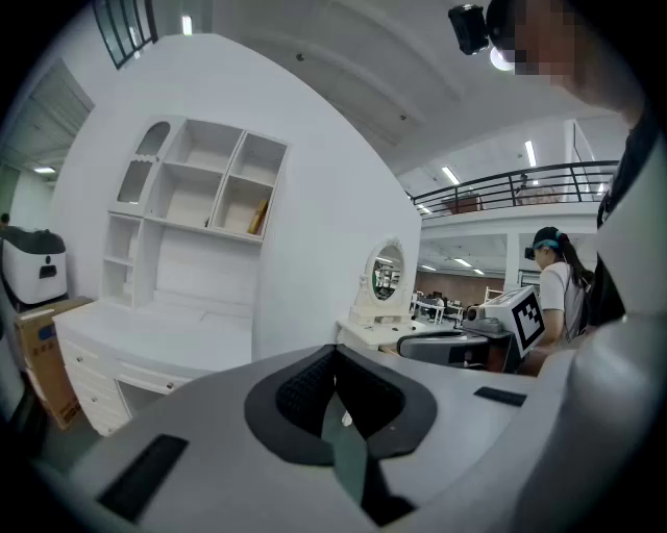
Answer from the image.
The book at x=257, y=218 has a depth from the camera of 33.8 inches.
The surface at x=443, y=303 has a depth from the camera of 225.9 inches.
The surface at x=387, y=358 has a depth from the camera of 3.1 inches.
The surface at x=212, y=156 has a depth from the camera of 32.0 inches.
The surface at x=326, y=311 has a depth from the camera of 50.9 inches.
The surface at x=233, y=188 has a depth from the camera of 33.9 inches.
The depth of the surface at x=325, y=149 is 46.9 inches.
